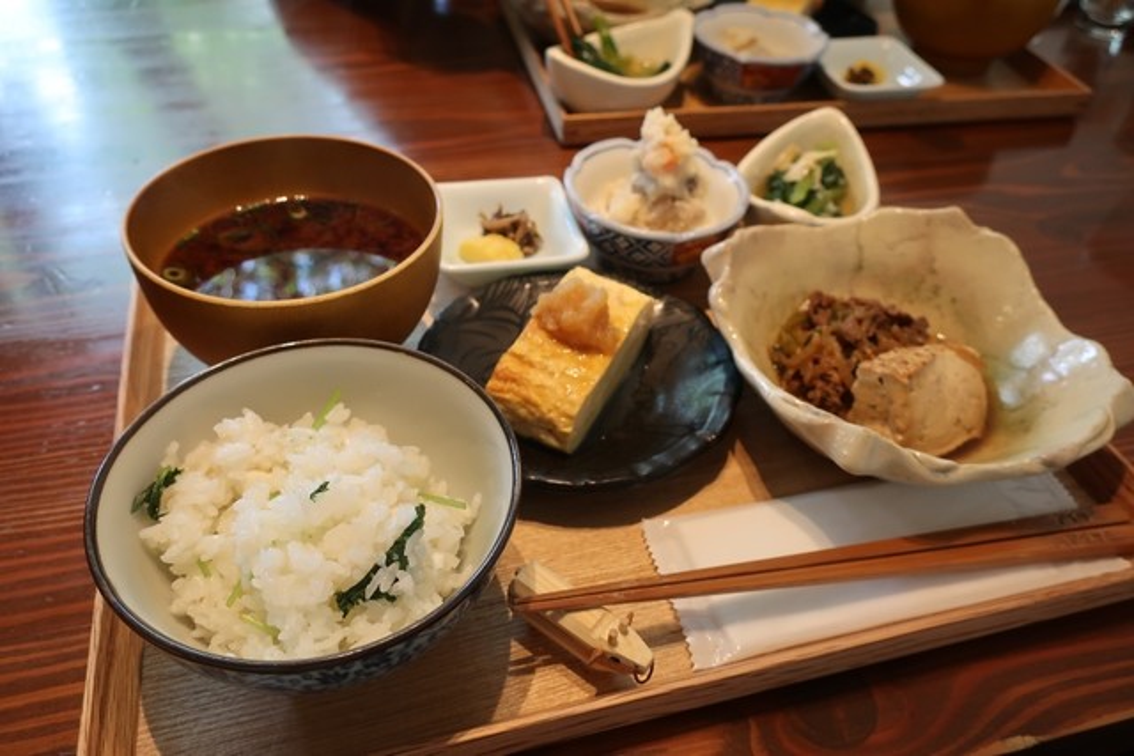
<question>Is the dark ceramic plate seen at (635, 411) at a shallower depth than point (900, 636)? True or false?</question>
<answer>False.</answer>
<question>For my depth test, please say which of point (254, 636) and the miso soup bowl seen at (271, 181) is the farther object. Reply in plain English.</question>
<answer>The miso soup bowl seen at (271, 181) is deeper.</answer>
<question>By what amount is point (530, 234) deeper than the white paper wrapper seen at (846, 528)? Reply in plain English.</question>
<answer>My estimate is 0.115 meters.</answer>
<question>Could you estimate how far point (78, 344) is from the camera? Reply in plain English.</question>
<answer>Approximately 0.422 meters.</answer>
